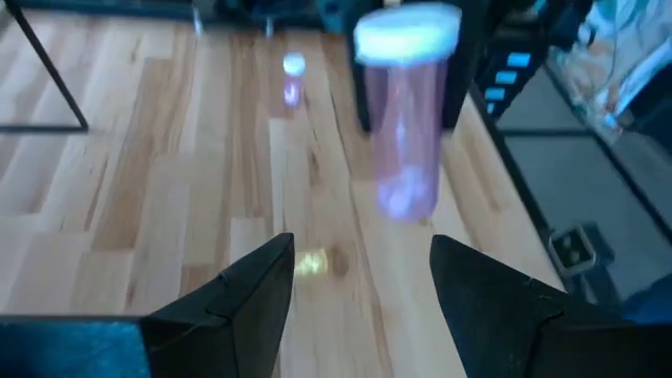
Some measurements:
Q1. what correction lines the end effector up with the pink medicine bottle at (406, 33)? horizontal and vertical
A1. 0.02 m to the right, 0.07 m up.

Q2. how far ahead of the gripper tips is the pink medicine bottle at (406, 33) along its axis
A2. 0.04 m.

